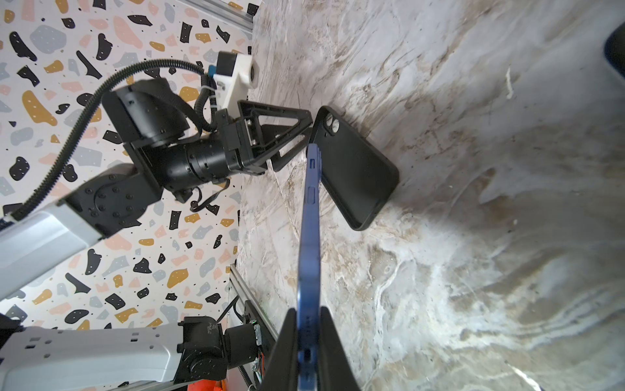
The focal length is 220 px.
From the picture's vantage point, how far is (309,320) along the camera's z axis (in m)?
0.070

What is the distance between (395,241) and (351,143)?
4.28 inches

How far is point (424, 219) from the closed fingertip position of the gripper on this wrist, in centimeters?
12.2

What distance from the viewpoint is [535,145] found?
11.9cm

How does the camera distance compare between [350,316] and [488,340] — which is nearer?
[488,340]

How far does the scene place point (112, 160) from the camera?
0.564m

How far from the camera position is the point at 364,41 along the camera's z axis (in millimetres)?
239

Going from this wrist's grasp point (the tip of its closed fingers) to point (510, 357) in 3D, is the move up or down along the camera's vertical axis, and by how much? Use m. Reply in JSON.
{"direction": "down", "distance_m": 0.035}

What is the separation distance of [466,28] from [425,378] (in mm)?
237

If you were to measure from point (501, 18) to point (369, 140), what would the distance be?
0.117 meters

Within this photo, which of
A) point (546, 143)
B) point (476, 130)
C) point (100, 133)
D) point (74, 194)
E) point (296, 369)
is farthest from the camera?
point (100, 133)

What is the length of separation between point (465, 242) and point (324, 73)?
0.849 feet

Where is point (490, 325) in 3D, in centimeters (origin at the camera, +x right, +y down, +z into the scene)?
(10.9, 7.4, 13.1)

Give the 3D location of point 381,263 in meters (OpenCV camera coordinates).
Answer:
(0.067, 0.060, 0.201)

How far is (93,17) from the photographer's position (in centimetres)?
52.5

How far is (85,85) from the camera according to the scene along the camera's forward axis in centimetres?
52.8

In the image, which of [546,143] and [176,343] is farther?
[176,343]

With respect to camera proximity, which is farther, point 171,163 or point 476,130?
point 171,163

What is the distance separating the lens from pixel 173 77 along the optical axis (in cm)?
61.6

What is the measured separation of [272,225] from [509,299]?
35.7 cm

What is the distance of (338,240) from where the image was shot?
0.256 m

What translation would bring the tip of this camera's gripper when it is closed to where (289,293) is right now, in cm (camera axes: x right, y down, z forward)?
(-3.0, 10.0, 25.8)

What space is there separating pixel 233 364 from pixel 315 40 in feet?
1.728

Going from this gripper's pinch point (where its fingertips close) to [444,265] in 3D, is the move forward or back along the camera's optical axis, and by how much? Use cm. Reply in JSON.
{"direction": "forward", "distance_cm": 6.1}

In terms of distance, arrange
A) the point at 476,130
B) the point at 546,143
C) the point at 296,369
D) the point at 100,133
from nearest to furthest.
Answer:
the point at 296,369 → the point at 546,143 → the point at 476,130 → the point at 100,133

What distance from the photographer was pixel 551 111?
0.377ft

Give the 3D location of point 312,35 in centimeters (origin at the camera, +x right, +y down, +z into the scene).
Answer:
(0.5, -23.0, 34.0)
